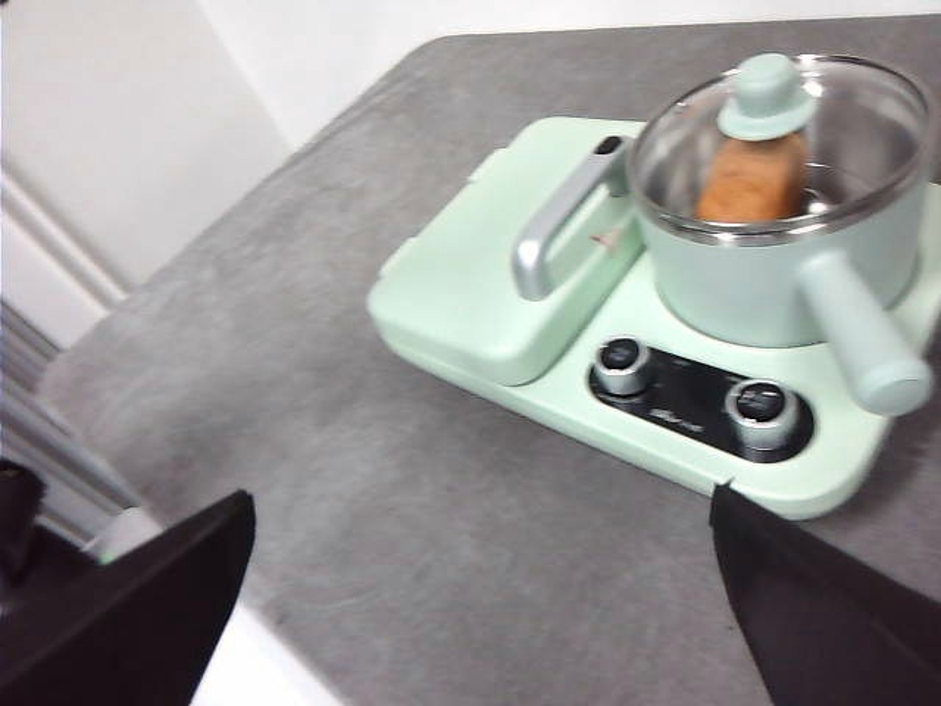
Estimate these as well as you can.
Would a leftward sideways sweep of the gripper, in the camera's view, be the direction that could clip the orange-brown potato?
No

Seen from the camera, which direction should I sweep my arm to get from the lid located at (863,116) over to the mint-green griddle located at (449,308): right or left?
Left

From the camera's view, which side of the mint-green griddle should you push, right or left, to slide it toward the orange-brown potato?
Left

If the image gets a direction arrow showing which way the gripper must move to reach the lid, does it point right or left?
Right

